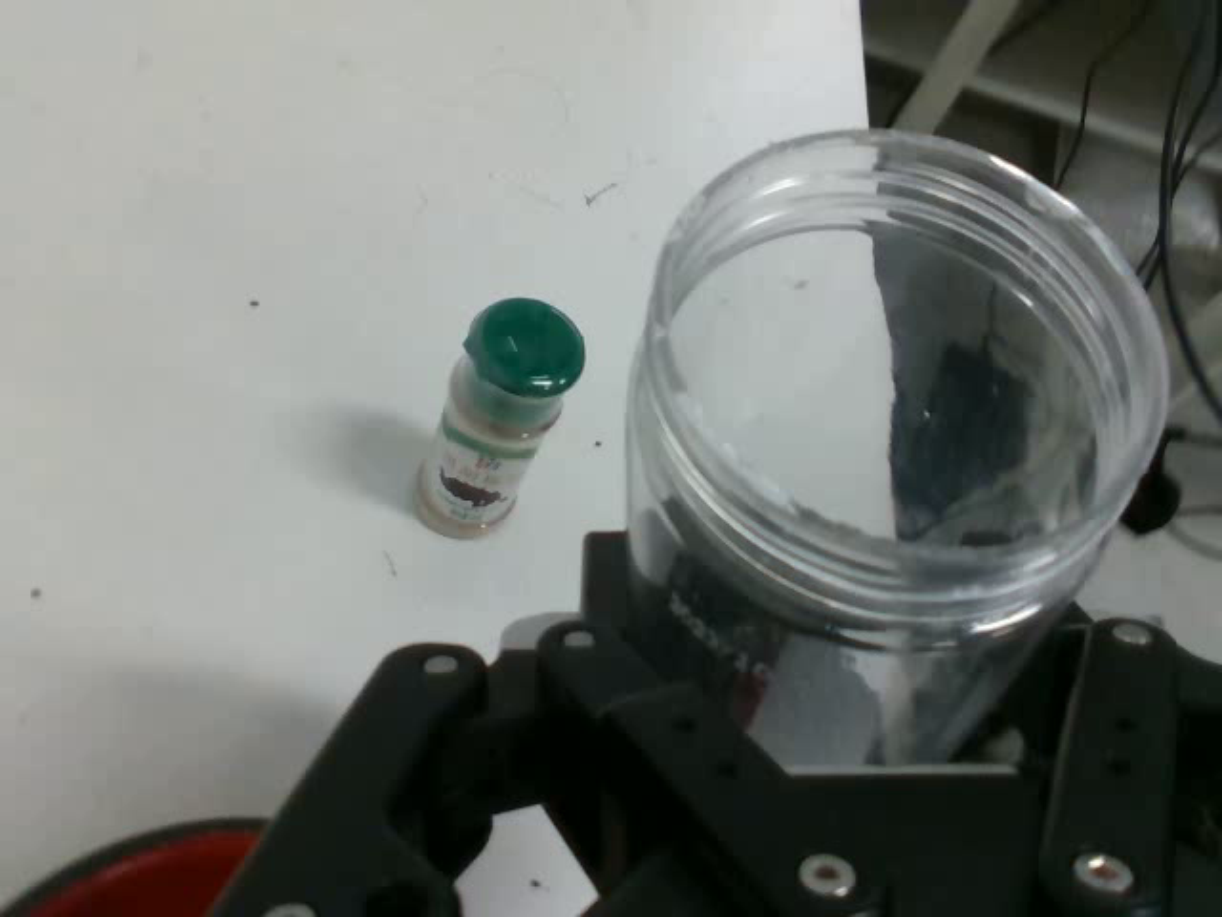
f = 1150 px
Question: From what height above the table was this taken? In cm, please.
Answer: about 38.4 centimeters

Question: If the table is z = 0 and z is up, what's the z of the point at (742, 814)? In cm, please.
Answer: about 28.7 centimeters

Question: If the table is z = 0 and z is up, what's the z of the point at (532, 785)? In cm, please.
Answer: about 24.3 centimeters

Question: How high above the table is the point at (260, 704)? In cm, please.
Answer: about 0.0 centimeters

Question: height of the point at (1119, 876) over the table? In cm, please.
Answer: about 29.9 centimeters

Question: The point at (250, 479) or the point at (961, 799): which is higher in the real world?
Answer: the point at (961, 799)

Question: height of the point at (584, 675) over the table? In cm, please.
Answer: about 25.9 centimeters

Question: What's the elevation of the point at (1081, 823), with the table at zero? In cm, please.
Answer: about 29.4 centimeters

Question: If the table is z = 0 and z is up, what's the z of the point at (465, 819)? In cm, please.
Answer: about 24.4 centimeters

